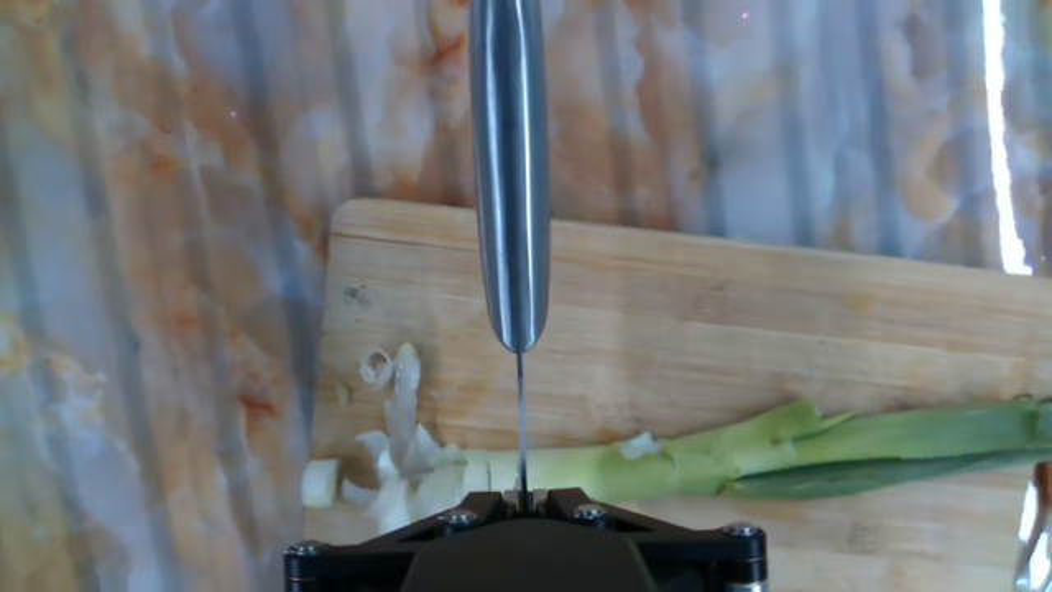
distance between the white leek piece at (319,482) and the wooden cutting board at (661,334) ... 16.4 centimeters
